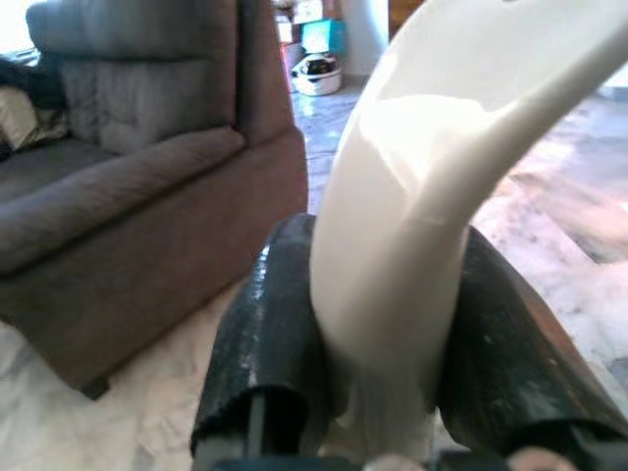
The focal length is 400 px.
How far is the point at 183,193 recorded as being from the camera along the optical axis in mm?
968

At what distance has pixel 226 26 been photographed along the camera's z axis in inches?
37.96

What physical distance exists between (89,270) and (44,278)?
84 millimetres

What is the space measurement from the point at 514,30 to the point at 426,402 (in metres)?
0.066

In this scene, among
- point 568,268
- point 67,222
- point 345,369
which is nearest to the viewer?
point 345,369

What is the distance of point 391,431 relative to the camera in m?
0.069

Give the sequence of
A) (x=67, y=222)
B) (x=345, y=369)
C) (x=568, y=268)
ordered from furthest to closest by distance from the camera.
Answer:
(x=568, y=268) → (x=67, y=222) → (x=345, y=369)

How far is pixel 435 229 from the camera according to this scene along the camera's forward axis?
78mm

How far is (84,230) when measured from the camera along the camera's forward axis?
0.858 meters

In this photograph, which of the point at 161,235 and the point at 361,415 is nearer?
the point at 361,415

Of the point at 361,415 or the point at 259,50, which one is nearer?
the point at 361,415

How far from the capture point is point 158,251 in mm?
966

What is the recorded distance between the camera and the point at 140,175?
2.988 ft

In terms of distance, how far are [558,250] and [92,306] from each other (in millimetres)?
1320

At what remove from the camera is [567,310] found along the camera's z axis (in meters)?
1.048

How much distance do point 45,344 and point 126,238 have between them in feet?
0.933

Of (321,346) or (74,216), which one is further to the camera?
(74,216)

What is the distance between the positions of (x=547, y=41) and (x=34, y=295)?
3.315ft

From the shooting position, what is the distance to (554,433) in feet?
0.247

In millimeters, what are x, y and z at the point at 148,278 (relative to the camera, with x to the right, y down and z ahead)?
(-404, 117, 972)

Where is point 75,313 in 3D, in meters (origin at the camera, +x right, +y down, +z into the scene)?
(-0.532, 0.186, 0.885)

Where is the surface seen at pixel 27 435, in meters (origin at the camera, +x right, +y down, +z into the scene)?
(-0.710, 0.509, 0.992)

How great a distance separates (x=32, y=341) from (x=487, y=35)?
105.9 cm
